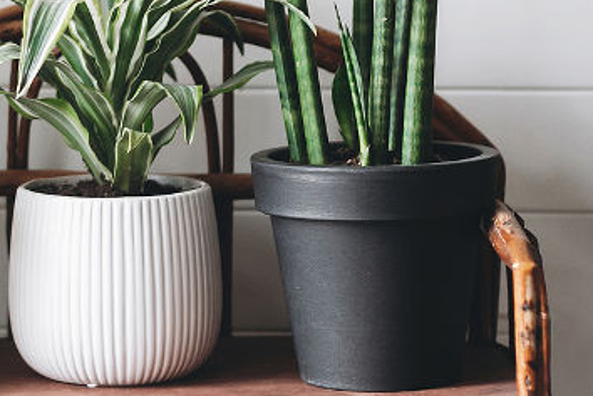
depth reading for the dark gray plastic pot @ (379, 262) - 113 centimeters
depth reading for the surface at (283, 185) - 114 centimeters
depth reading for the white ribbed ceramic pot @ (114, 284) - 115 centimeters
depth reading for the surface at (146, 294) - 115 centimeters
